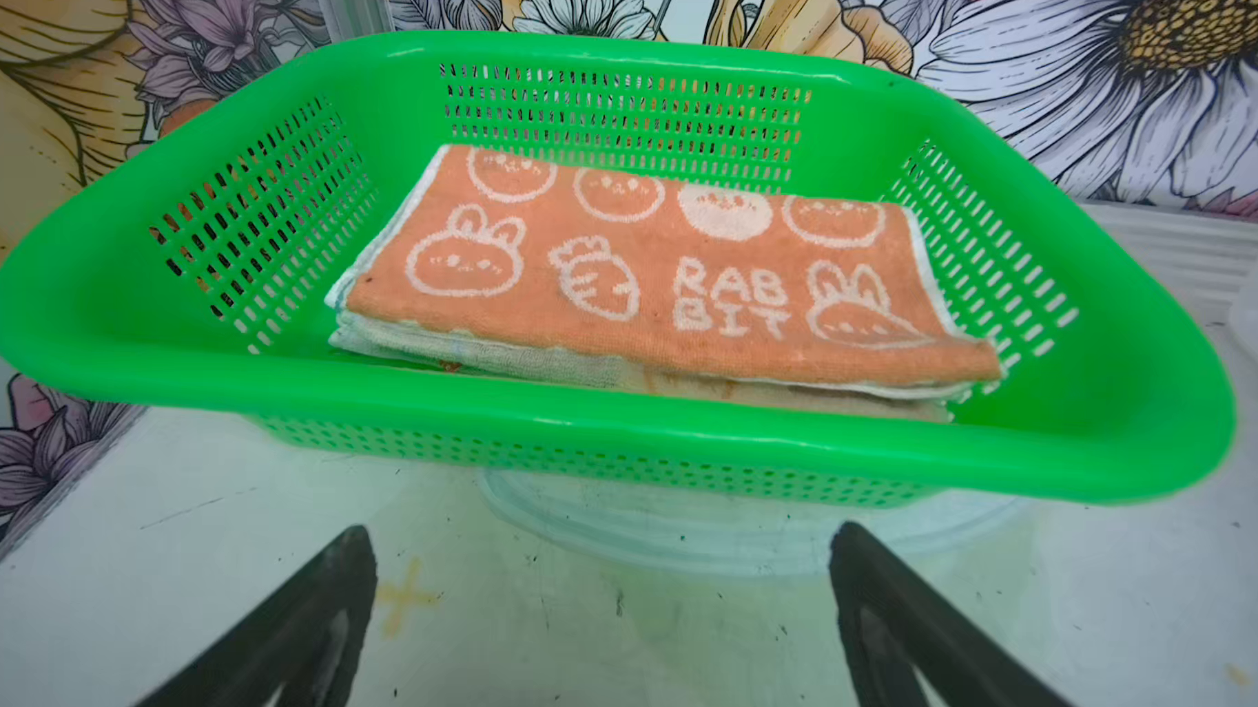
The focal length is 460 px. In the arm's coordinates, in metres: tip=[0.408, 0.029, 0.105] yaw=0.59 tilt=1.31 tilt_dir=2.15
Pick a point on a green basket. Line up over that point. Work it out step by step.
Green basket: at (155, 297)
Spot straight below the gripper: (592, 674)
Gap right in the picture: about -0.164 m
Gap up in the picture: about 0.093 m
Picture right, in the arm's axes = (cos(yaw), sin(yaw)) = (cos(0.59), sin(0.59)) = (0.831, 0.556)
Picture up, in the arm's axes = (-sin(yaw), cos(yaw)) = (-0.556, 0.831)
Move = gap right * picture right + gap up * picture up = -0.164 * (0.831, 0.556) + 0.093 * (-0.556, 0.831) = (-0.188, -0.014) m
New position = tip + move = (0.408, 0.029) + (-0.188, -0.014) = (0.220, 0.015) m
Distance to move = sqrt((-0.188)^2 + (-0.014)^2) = 0.189 m
Already lined up (within 0.02 m)? 0.189 >= 0.02, so no
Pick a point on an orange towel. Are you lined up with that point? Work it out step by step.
Orange towel: at (669, 275)
Spot straight below the gripper: (592, 674)
Gap right in the picture: about 0.035 m
Gap up in the picture: about 0.133 m
Picture right, in the arm's axes = (cos(yaw), sin(yaw)) = (cos(0.59), sin(0.59)) = (0.831, 0.556)
Picture up, in the arm's axes = (-sin(yaw), cos(yaw)) = (-0.556, 0.831)
Move = gap right * picture right + gap up * picture up = 0.035 * (0.831, 0.556) + 0.133 * (-0.556, 0.831) = (-0.045, 0.130) m
New position = tip + move = (0.408, 0.029) + (-0.045, 0.130) = (0.363, 0.159) m
Distance to move = sqrt((-0.045)^2 + 0.130^2) = 0.138 m
Lined up (within 0.02 m)? 0.138 >= 0.02, so no
